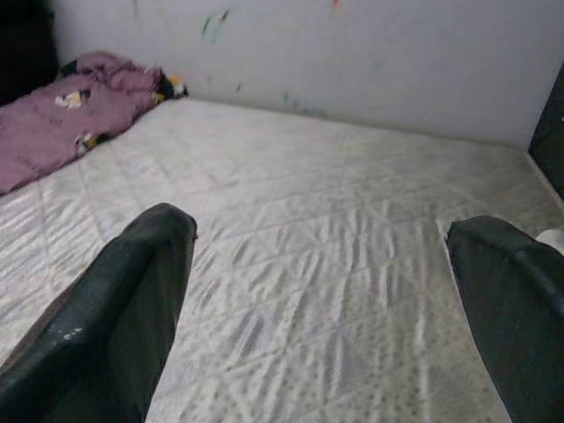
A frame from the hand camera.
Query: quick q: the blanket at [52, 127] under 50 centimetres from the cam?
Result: No
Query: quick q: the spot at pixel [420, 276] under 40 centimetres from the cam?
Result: No
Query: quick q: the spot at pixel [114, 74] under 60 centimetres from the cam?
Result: No
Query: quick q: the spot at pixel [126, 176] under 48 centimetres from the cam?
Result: No
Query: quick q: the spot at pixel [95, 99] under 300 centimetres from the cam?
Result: Yes
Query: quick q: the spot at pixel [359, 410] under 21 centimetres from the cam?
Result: No
